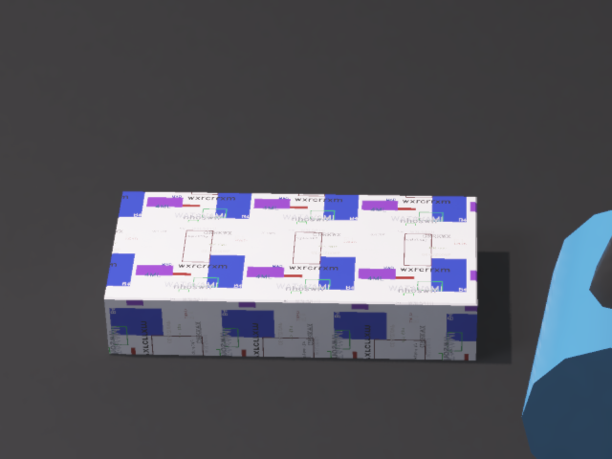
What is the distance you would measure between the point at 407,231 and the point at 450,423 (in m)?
0.11

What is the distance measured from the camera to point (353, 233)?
4.029 ft

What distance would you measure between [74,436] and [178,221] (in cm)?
13.0

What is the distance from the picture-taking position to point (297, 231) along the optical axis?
123.0cm

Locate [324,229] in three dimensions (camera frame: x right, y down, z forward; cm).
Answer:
(0.9, 0.0, 123.1)

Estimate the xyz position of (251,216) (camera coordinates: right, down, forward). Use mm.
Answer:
(-27, -6, 1240)

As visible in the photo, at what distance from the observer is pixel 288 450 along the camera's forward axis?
1160 millimetres

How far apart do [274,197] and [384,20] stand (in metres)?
0.22

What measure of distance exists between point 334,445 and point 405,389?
0.05 meters

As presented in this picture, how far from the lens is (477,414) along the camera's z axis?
1.18m

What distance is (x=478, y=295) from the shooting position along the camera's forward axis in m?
1.25

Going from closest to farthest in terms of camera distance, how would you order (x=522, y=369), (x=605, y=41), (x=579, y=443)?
(x=579, y=443)
(x=522, y=369)
(x=605, y=41)

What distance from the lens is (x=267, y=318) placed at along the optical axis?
1196 millimetres

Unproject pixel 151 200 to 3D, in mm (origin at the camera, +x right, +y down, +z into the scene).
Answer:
(-78, -15, 1252)

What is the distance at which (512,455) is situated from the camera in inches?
45.46

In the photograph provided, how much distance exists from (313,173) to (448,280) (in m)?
0.15

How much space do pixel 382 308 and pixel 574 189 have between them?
0.17 meters

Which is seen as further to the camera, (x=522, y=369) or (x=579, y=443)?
(x=522, y=369)

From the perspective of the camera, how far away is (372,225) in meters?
1.23

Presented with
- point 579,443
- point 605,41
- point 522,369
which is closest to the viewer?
point 579,443

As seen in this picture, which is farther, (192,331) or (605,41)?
(605,41)

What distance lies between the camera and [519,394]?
1.19 m
